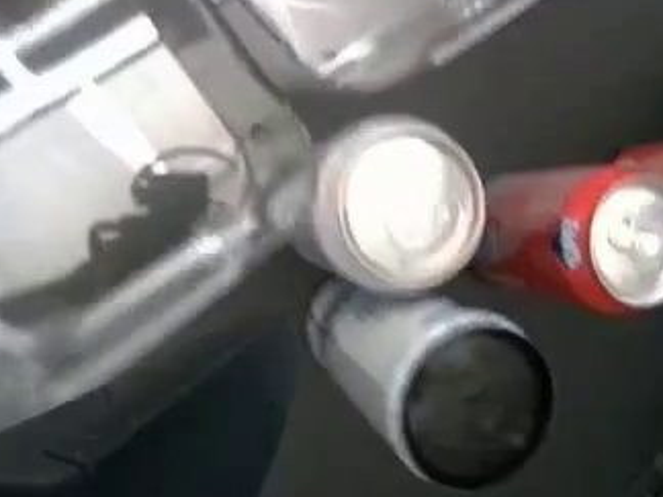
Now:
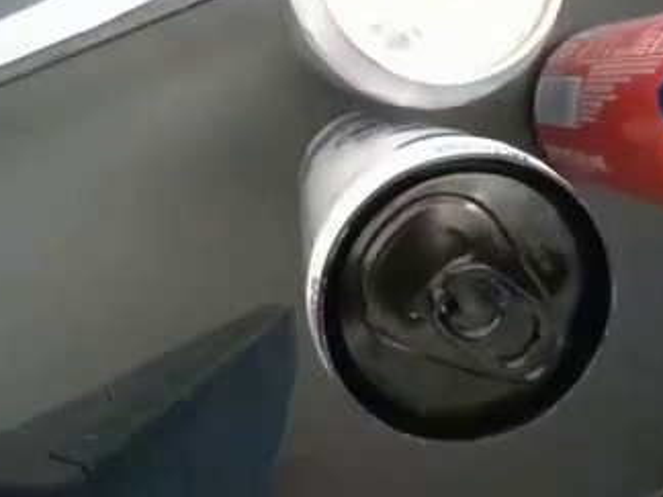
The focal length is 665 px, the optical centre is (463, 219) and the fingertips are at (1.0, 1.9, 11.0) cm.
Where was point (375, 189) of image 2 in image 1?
[417, 364]
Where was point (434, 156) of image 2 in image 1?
[447, 332]
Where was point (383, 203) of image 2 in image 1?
[428, 366]
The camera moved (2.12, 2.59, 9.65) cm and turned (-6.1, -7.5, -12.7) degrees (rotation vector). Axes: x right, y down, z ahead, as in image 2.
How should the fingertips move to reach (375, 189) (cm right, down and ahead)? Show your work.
In image 1: (417, 364)
Lens distortion: small
Corrected for the turn = (417, 364) rotated by (6.1, 7.5, 12.7) degrees = (481, 288)
Disparity in x = 481 - 375 = 106 px
Pixels from centre = 481 - 463 = 18 px
Depth = (focal length * move right - pixels from centre * move ahead) / disparity = (665 * 2.12 - 18 * 9.65) / 106 = (1409.8 - 173.7) / 106 = 1236.1 / 106 = 11.7 cm
Right of the camera = (x - centre x) * depth / focal length = (375 - 463) * 11.7 / 665 = -1.5 cm
Down from the camera = (y - centre y) * depth / focal length = (189 - 219) * 11.7 / 665 = -0.5 cm
From the fingertips = (right, down, depth) - fingertips = (-1.5, -0.5, 11.7) - (1.0, 1.9, 11.0) = (-2.5, -2.4, 0.7) cm
If I closed now, would that point be between the fingertips? no
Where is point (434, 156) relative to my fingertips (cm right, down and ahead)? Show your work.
In image 1: (447, 332)
Lens distortion: small
Corrected for the turn = (447, 332) rotated by (6.1, 7.5, 12.7) degrees = (517, 264)
Disparity in y = 264 - 156 = 108 px
Pixels from centre = 264 - 219 = 45 px
Depth = (focal length * move down - pixels from centre * move ahead) / disparity = (665 * 2.59 - 45 * 9.65) / 108 = (1722.35 - 434.25) / 108 = 1288.1 / 108 = 11.9 cm
Right of the camera = (x - centre x) * depth / focal length = (434 - 463) * 11.9 / 665 = -0.5 cm
Down from the camera = (y - centre y) * depth / focal length = (156 - 219) * 11.9 / 665 = -1.1 cm
From the fingertips = (right, down, depth) - fingertips = (-0.5, -1.1, 11.9) - (1.0, 1.9, 11.0) = (-1.5, -3.0, 0.9) cm
If I closed now, would that point be between the fingertips? no
